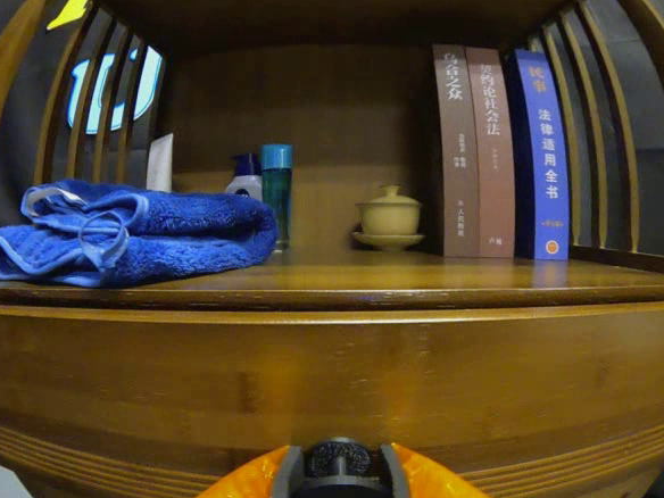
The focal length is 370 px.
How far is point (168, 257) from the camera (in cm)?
18.9
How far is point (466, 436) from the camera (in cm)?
15.2
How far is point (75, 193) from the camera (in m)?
0.23
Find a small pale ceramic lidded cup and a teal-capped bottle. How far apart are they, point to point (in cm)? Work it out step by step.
Small pale ceramic lidded cup: pixel (389, 212), depth ≈ 40.1 cm
Teal-capped bottle: pixel (275, 190), depth ≈ 40.5 cm
Gap across the image ≈ 13.2 cm
Depth gap = 40.5 − 40.1 = 0.4 cm
Straight-line distance = √(gap across the image² + depth gap²) = √(13.2² + 0.4²) = 13.2 cm
